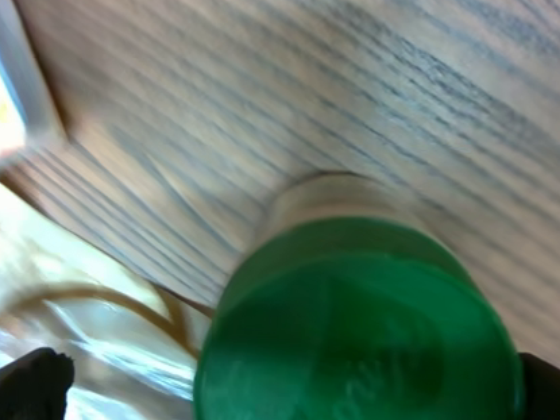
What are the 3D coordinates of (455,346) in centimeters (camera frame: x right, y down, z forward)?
(3.2, 2.5, 7.8)

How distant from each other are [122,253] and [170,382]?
0.173 feet

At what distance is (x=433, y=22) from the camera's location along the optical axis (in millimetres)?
144

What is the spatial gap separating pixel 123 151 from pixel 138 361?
0.078 metres

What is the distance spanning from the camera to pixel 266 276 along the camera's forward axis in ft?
0.257

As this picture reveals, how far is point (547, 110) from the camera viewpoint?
0.148 metres

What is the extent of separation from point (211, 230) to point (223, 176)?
0.071 feet

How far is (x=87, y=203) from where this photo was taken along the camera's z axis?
16.9 cm

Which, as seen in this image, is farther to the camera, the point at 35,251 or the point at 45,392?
the point at 35,251

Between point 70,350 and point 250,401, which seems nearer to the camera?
point 250,401

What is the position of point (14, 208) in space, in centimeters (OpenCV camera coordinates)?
(-9.8, 0.0, 16.4)

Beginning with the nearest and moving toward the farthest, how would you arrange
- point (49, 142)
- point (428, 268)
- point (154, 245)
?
1. point (428, 268)
2. point (49, 142)
3. point (154, 245)

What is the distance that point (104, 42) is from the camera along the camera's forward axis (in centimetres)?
15.5

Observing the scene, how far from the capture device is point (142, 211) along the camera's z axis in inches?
6.63

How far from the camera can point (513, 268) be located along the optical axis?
0.531 feet

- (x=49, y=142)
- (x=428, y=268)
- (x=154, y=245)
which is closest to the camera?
(x=428, y=268)

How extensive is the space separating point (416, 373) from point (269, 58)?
113 mm

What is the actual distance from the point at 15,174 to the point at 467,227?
0.172m

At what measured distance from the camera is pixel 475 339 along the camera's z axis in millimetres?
77

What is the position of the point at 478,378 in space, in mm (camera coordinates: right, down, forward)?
(36, 31, 78)

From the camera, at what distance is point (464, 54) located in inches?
5.75

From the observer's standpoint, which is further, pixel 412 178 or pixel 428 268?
pixel 412 178

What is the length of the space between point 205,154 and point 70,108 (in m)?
0.052
